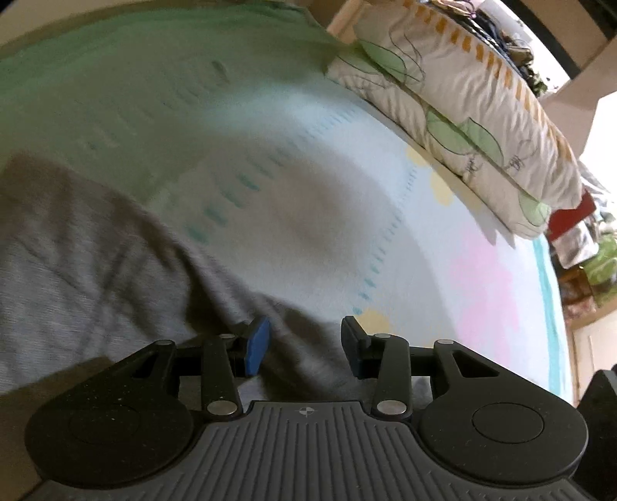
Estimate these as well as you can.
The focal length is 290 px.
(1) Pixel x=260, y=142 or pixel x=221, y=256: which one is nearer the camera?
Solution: pixel x=221, y=256
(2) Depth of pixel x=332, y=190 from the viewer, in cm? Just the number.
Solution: 32.7
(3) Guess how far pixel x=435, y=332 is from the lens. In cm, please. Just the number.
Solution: 29.4
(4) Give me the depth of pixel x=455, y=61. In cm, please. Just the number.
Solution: 40.5
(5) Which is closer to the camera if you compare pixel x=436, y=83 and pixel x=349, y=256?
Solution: pixel x=349, y=256
